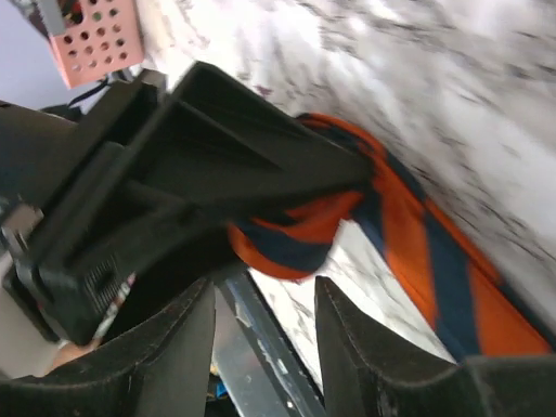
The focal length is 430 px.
What's the depth of the spot at pixel (351,377) in this frame? Roughly is fine.

3 inches

Tell me which of the spot at pixel (105,301) and the spot at pixel (504,399) is more distant from the lens.

The spot at pixel (105,301)

Looking at this photo, what's the depth of the spot at pixel (490,326)? Roughly is fine.

6 inches

7.2 inches: is the spot at pixel (179,213) farther than that from the camera?

No

Depth to the spot at pixel (398,1), please. Roughly is fine.

6 inches

